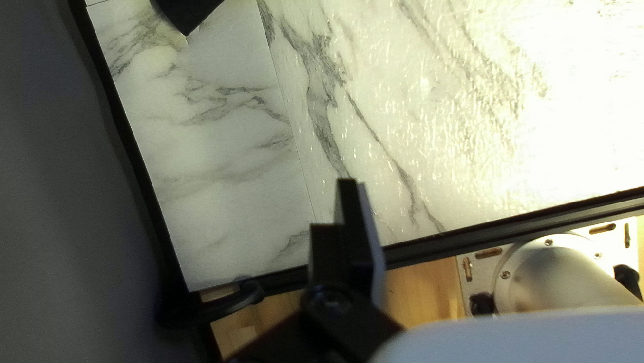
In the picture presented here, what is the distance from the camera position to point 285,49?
512mm

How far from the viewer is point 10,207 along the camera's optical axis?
359mm

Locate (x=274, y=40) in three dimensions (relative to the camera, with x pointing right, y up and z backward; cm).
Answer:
(-4.5, 13.2, -50.9)

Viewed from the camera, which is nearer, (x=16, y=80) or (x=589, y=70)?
(x=16, y=80)

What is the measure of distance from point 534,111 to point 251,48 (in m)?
0.28

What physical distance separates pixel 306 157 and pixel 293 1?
0.485ft

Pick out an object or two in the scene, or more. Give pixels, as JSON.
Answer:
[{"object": "dark cable", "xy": [242, 300]}]

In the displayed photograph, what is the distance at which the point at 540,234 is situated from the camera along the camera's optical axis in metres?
0.57

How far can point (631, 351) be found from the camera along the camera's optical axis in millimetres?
78

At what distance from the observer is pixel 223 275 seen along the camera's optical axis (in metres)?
0.58

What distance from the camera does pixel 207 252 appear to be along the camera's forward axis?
22.37 inches

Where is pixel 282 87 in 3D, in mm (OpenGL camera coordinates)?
(-38, 90, -522)

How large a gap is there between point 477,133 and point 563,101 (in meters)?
0.09

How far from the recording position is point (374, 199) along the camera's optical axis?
0.56 m

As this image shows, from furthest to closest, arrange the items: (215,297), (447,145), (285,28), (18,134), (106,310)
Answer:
(215,297)
(447,145)
(285,28)
(106,310)
(18,134)

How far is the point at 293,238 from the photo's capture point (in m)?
0.57

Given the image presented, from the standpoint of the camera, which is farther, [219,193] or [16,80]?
[219,193]

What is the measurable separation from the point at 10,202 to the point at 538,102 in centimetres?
46.7
